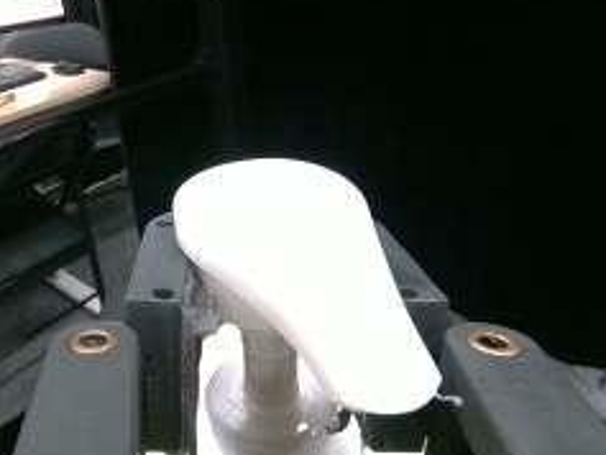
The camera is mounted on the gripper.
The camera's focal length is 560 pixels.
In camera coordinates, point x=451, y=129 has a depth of 1.25 m.
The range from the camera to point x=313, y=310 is 0.08 m.
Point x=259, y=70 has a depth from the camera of 1.45 m.
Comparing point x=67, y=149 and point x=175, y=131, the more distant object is point x=175, y=131.
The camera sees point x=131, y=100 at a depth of 1.23 m.
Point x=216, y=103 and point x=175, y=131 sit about 0.13 m from each other.
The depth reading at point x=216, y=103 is 1.44 m.
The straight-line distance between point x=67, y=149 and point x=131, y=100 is 0.19 m.
